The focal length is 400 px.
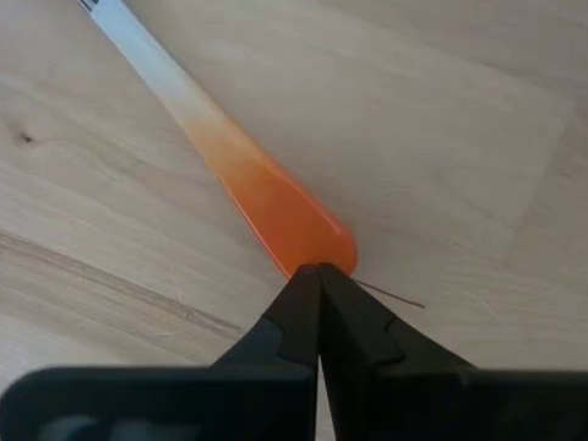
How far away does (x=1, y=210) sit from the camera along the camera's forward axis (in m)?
0.11

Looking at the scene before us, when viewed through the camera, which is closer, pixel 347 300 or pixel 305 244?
pixel 347 300

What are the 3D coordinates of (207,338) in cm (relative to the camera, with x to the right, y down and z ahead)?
(-2.5, 3.4, 11.3)

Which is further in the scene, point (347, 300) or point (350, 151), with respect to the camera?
point (350, 151)

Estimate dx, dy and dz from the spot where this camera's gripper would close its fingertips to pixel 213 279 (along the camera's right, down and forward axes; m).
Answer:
(-0.029, -0.001, 0.000)

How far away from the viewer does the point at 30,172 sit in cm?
10.8

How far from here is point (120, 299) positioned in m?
0.11

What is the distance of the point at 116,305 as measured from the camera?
0.369 feet

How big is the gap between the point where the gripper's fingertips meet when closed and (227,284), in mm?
26

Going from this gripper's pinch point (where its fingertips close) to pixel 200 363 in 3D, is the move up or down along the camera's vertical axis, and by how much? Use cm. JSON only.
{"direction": "down", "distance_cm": 2.4}

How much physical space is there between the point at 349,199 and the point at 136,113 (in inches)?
2.42

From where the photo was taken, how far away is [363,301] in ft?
0.26

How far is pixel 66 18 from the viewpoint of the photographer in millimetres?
101

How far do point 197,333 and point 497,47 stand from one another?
110mm

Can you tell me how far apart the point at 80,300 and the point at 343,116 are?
0.09m

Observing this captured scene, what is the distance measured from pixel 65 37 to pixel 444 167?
0.346ft

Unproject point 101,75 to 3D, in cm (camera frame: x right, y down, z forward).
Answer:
(-5.2, -3.9, 10.3)

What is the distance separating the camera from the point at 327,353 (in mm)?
88

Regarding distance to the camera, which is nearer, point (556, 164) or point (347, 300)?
point (347, 300)

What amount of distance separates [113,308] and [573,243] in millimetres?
128

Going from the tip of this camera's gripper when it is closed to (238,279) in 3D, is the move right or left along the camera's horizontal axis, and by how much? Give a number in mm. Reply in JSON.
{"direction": "left", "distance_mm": 22}

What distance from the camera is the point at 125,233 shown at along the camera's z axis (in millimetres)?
109

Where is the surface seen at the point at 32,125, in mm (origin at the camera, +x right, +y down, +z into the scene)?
(-72, -26, 106)

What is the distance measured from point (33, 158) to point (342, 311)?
0.09 metres

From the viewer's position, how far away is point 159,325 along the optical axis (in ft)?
0.37
